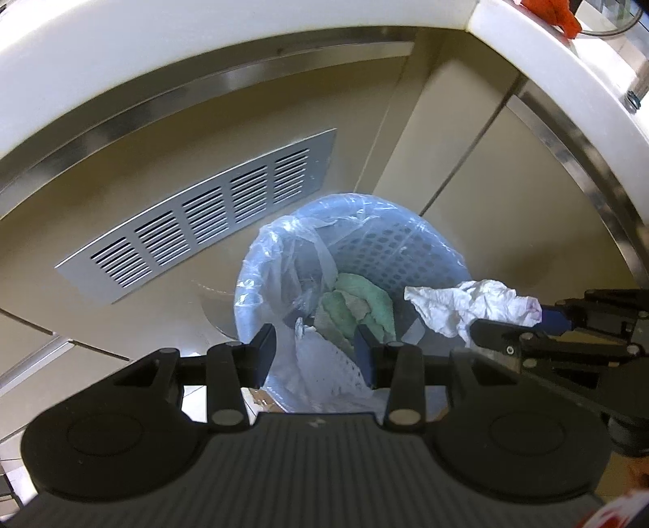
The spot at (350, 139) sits 0.243 meters from the camera.
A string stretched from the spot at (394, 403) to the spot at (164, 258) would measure 0.210 meters.
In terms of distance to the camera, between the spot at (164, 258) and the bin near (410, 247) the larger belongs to the bin near (410, 247).
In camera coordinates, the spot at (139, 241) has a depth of 0.182 meters.
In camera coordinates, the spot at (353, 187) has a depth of 0.332 meters.
